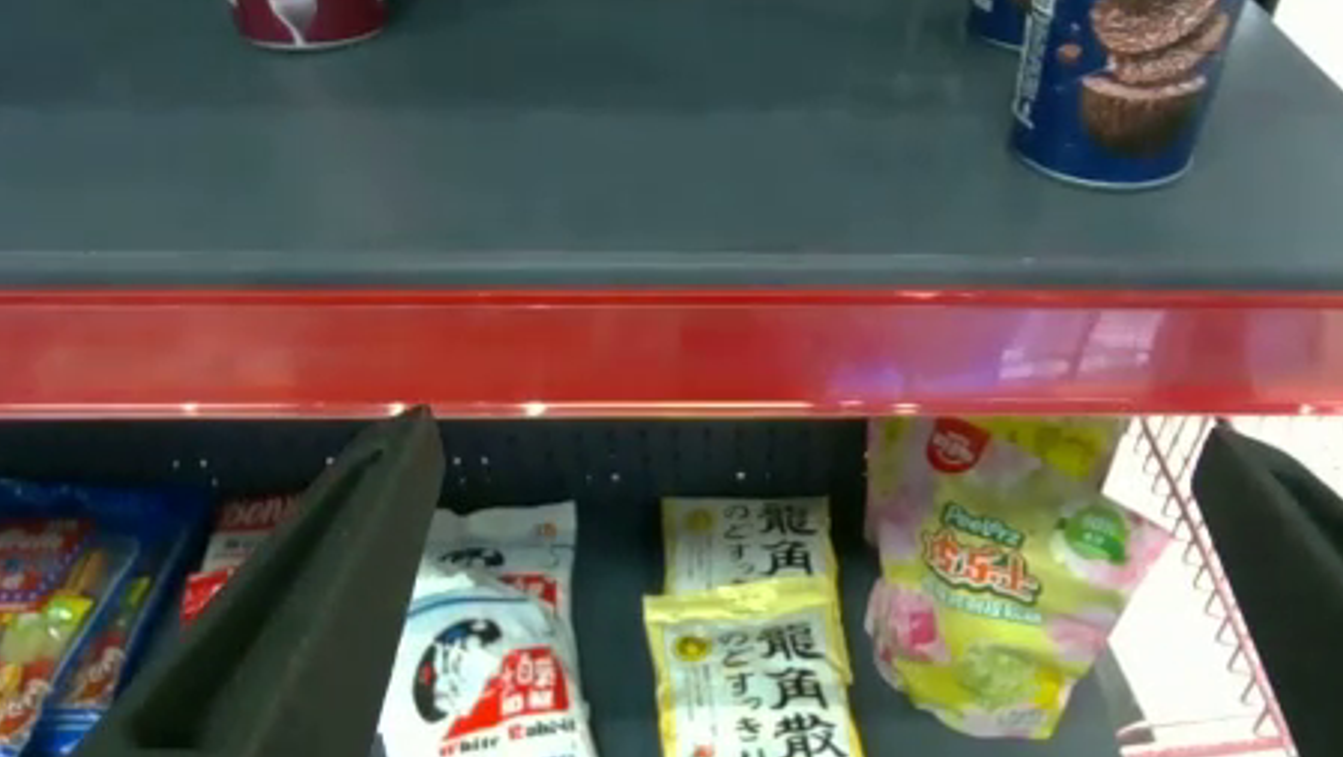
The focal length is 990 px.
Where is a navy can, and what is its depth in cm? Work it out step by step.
Position in the image: (1135, 1)
Edges: (1027, 39), (1219, 72)
Span in pixels = sqrt((1219 - 1027)^2 + (72 - 39)^2) = 195 px
Physical span ≈ 6.2 cm
Distance from the camera = focal length * physical span / span in pixels = 990 * 6.2 / 195 = 31.5 cm
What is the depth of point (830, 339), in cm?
30.5
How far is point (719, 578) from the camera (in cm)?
70.8
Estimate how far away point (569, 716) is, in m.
0.607
